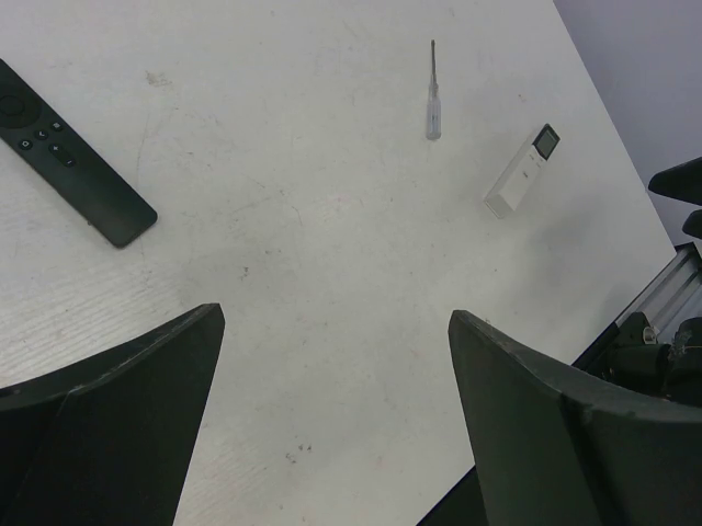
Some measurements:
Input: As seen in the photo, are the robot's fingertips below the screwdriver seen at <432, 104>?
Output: Yes.
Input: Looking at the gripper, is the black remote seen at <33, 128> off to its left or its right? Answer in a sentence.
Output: To reach the black remote seen at <33, 128>, the hand has to go left.
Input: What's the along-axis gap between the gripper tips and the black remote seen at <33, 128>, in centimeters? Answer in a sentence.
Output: Along the tool axis, the black remote seen at <33, 128> sits beyond the tool tip by 17.5 cm.
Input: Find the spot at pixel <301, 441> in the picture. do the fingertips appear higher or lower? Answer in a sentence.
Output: In the picture, the fingertips appear higher than the spot at pixel <301, 441>.
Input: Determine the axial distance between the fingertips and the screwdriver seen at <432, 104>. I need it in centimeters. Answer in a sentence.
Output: The axial distance from the jaws to the screwdriver seen at <432, 104> is 37.0 cm.
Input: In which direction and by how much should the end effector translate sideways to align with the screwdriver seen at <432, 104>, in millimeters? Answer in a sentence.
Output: To line the gripper up with the screwdriver seen at <432, 104>, it needs to move 94 mm right.
